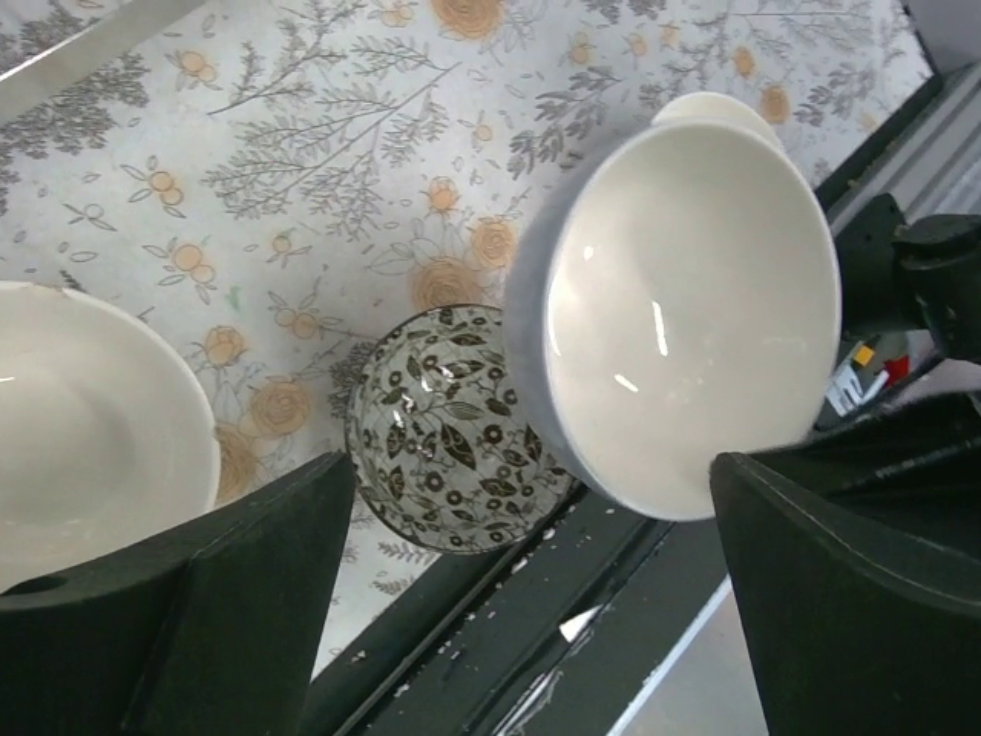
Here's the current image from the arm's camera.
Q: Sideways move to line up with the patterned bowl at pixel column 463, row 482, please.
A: Left 4.1 cm.
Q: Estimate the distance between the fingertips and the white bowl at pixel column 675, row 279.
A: About 11.2 cm.
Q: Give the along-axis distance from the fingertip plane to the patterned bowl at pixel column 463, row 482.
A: About 10.0 cm.
